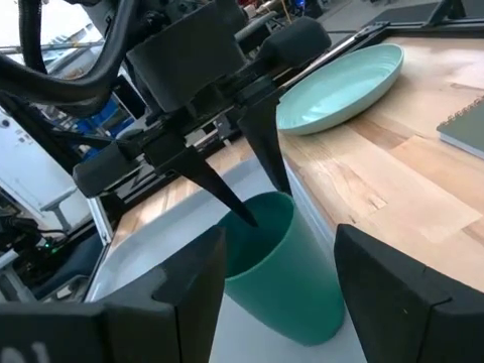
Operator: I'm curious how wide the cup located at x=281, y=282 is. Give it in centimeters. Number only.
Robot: 7.0
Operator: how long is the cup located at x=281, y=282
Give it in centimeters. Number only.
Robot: 10.8
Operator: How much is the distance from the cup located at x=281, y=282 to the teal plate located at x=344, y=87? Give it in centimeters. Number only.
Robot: 50.9
